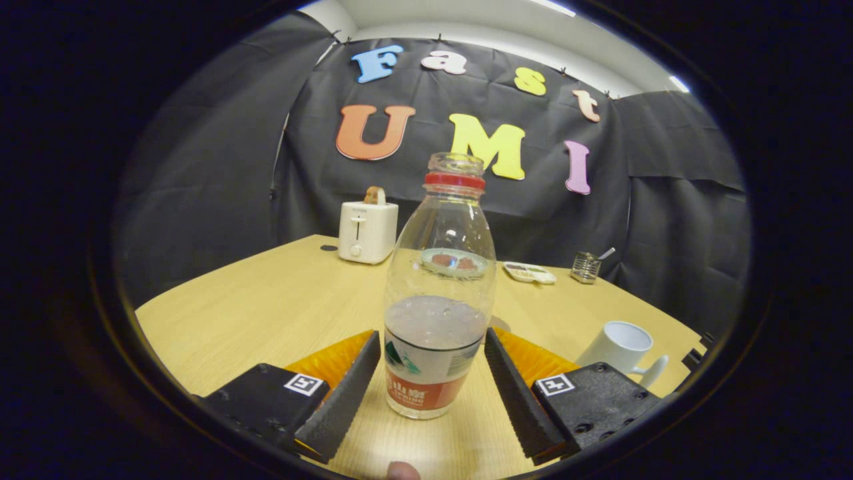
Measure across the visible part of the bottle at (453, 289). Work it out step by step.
Real span: about 6.0 cm
Edges: (387, 279), (493, 295)
Span in pixels = sqrt((493 - 387)^2 + (295 - 279)^2) = 107 px
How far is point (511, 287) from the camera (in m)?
0.520
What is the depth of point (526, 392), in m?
0.064
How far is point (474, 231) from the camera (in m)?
0.108
